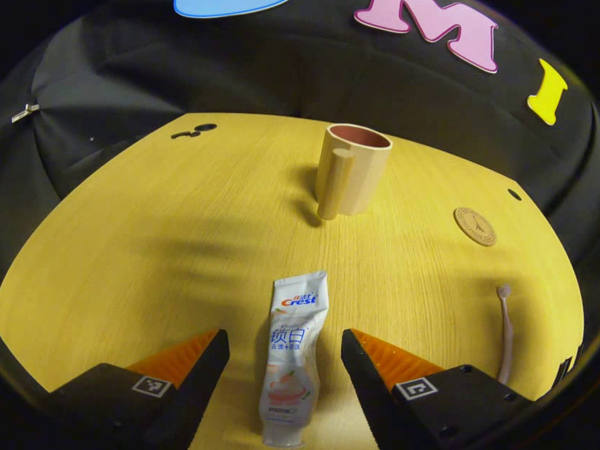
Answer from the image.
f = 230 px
1. depth from camera for the tabletop at [175, 235]
Use inches. Leave out the unit.
8.8
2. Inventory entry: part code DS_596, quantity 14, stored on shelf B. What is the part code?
The part code is DS_596.
3. I need to know which is nearer the camera, the spot at [355, 312] or the spot at [350, 397].
spot at [350, 397]
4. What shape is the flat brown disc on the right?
It is round.
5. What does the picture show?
A gripper with orange-padded fingers is over a wooden table holding a tube of Crest toothpaste, a mug, a toothbrush and a round coaster-like disc.
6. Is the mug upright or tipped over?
The mug is upright.
